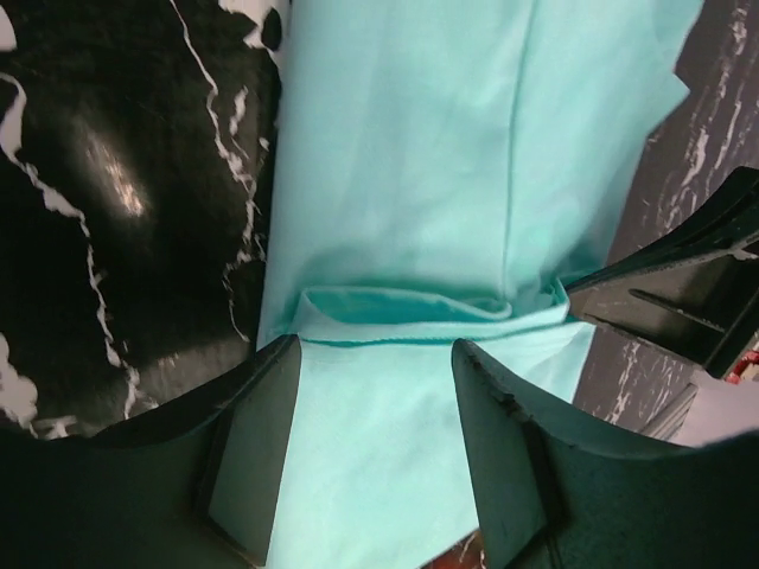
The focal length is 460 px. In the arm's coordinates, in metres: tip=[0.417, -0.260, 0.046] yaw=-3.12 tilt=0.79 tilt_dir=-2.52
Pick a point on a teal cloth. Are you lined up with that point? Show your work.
Teal cloth: pixel (463, 139)
Spot straight below the gripper: (341, 325)
Gap right in the image ≈ 0.062 m
Gap up in the image ≈ 0.057 m
Image right, in the arm's axes = (cos(yaw), sin(yaw)) = (cos(-3.12), sin(-3.12)) = (-1.000, -0.022)
Image up, in the arm's axes = (-sin(yaw), cos(yaw)) = (0.022, -1.000)
Move = gap right × image right + gap up × image up = 0.062 × (-1.000, -0.022) + 0.057 × (0.022, -1.000) = (-0.061, -0.058) m
Goal = tip + move = (0.417, -0.260) + (-0.061, -0.058) = (0.356, -0.318) m
Distance to move = √((-0.061)² + (-0.058)²) = 0.084 m
Lined up (within 0.02 m)? 0.084 ≥ 0.02, so no
